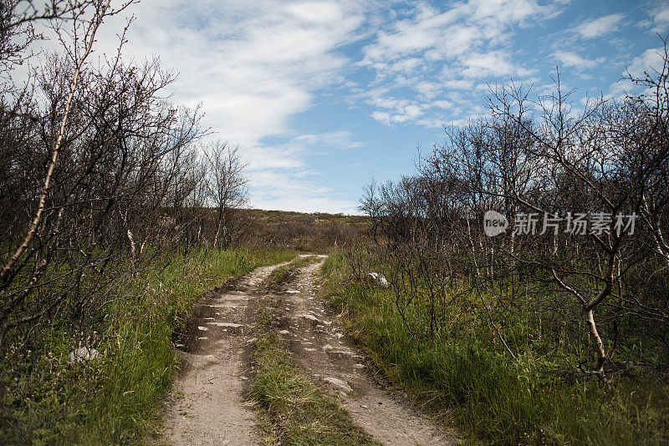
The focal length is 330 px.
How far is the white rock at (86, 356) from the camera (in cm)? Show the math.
Edge pixels: (68, 360), (101, 354)
Physical size ≈ 36.1 cm
Apparent size = √((101 − 68)² + (360 − 354)²) = 34 px
Distance from the camera = focal length × physical size / apparent size = 330 × 36.1 / 34 = 350.4 cm
